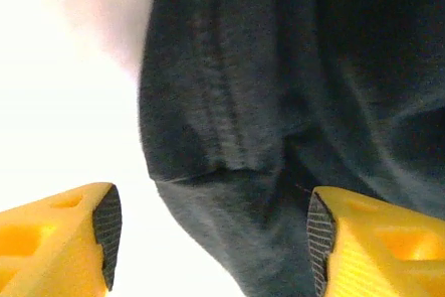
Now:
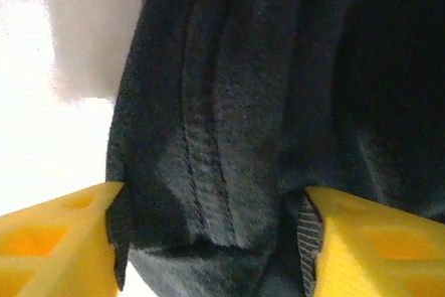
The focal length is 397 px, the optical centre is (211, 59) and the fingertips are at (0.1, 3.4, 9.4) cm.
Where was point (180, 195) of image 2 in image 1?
[200, 128]
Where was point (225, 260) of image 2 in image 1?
[240, 182]
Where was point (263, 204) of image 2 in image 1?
[269, 122]
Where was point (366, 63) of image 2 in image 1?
[339, 1]
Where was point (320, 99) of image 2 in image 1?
[308, 32]
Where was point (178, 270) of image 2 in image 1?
[203, 199]
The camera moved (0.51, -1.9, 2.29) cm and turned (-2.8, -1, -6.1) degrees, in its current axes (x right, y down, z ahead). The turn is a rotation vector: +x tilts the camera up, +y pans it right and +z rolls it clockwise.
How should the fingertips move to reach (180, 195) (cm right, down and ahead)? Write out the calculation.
Same point in image 1: (200, 128)
Lens distortion: small
Without the rotation = (200, 128) rotated by (2.8, 1, 6.1) degrees = (201, 107)
Parallax in y = 107 - 195 = -88 px
Pixels from centre = 107 - 59 = 48 px
Depth = (focal length × move down - pixels from centre × move ahead) / parallax = (397 × (-1.9) - 48 × 2.29) / (-88) = (-754.3 - 109.92) / (-88) = -864.22 / (-88) = 9.8 cm
Right of the camera = (x - centre x) × depth / focal length = (180 - 211) × 9.8 / 397 = -0.8 cm
Down from the camera = (y - centre y) × depth / focal length = (195 - 59) × 9.8 / 397 = 3.4 cm
Offset = (right, down, depth) - fingertips = (-0.8, 3.4, 9.8) - (0.1, 3.4, 9.4) = (-0.9, 0.0, 0.4) cm
Between the fingers? yes
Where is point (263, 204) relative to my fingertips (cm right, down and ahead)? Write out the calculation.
Same point in image 1: (269, 122)
Lens distortion: small
Without the rotation = (269, 122) rotated by (2.8, 1, 6.1) degrees = (270, 109)
Parallax in y = 109 - 204 = -95 px
Pixels from centre = 109 - 59 = 50 px
Depth = (focal length × move down - pixels from centre × move ahead) / parallax = (397 × (-1.9) - 50 × 2.29) / (-95) = (-754.3 - 114.5) / (-95) = -868.8 / (-95) = 9.1 cm
Right of the camera = (x - centre x) × depth / focal length = (263 - 211) × 9.1 / 397 = 1.2 cm
Down from the camera = (y - centre y) × depth / focal length = (204 - 59) × 9.1 / 397 = 3.3 cm
Offset = (right, down, depth) - fingertips = (1.2, 3.3, 9.1) - (0.1, 3.4, 9.4) = (1.1, -0.1, -0.3) cm
Between the fingers? yes
